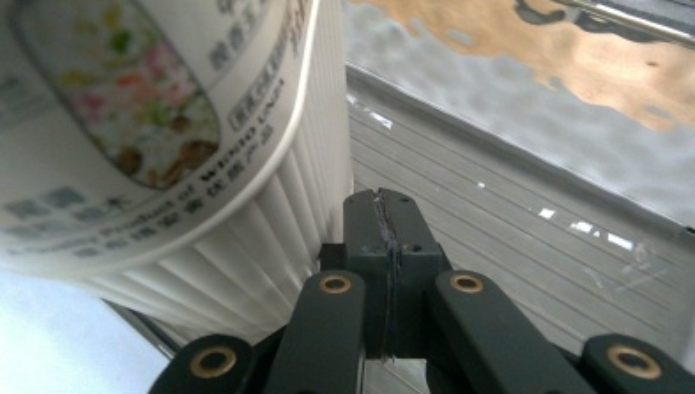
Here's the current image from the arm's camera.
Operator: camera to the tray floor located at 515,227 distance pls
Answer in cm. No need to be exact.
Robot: 17cm
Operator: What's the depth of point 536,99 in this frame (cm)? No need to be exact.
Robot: 16cm
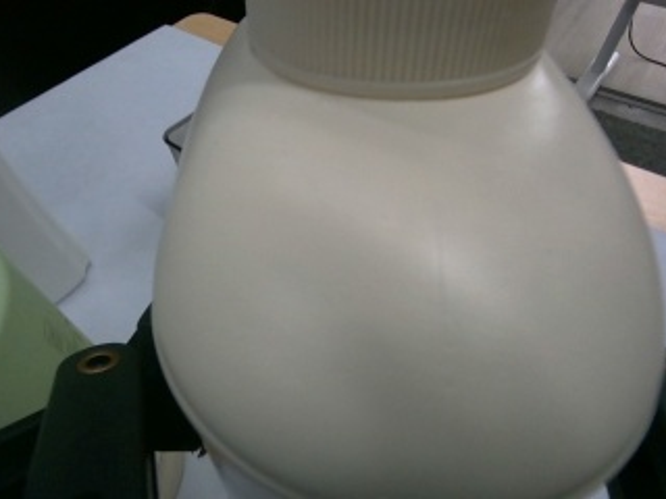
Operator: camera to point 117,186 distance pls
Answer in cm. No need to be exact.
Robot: 39cm
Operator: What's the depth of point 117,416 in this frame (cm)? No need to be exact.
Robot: 6cm
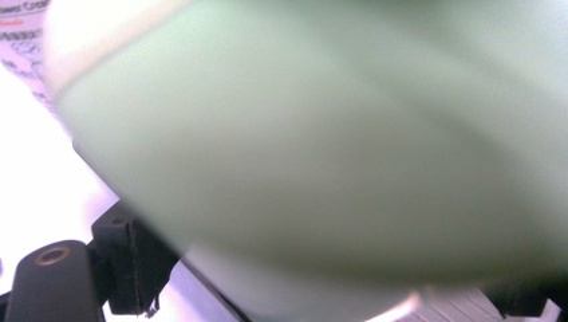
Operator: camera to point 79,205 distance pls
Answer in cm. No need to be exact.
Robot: 22cm
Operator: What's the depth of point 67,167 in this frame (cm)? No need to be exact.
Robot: 24cm
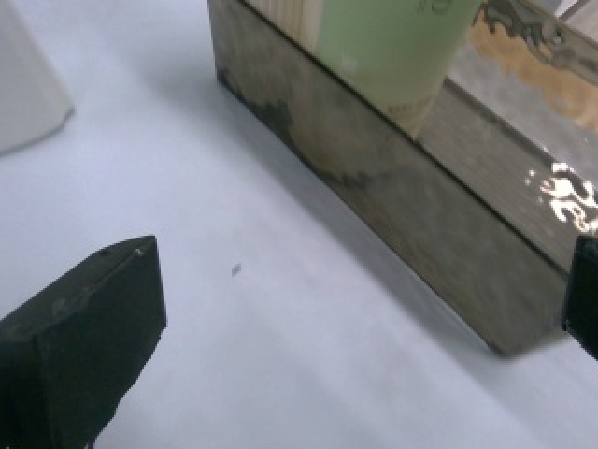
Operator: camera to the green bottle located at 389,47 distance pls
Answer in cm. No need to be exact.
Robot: 16cm
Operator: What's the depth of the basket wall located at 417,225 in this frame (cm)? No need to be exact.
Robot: 19cm
